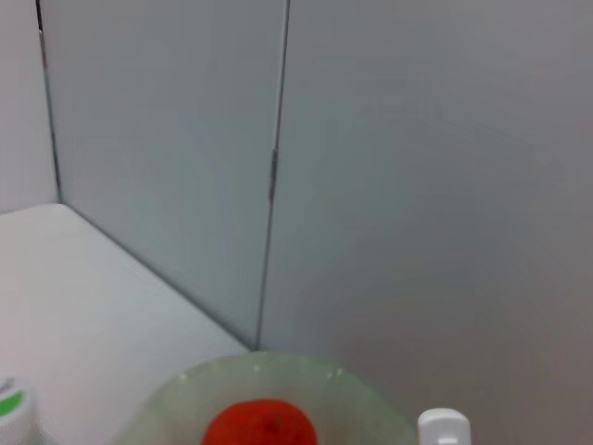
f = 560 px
farther target (the point at 3,81, the point at 296,362)	the point at 3,81
nearest pick (the point at 43,258, the point at 220,246)	the point at 220,246
distance camera to the point at 233,309	56.9 cm
foreground pick, the point at 174,103 vs the point at 457,325	the point at 457,325
dist the point at 3,81 to the point at 457,325	60.7 cm
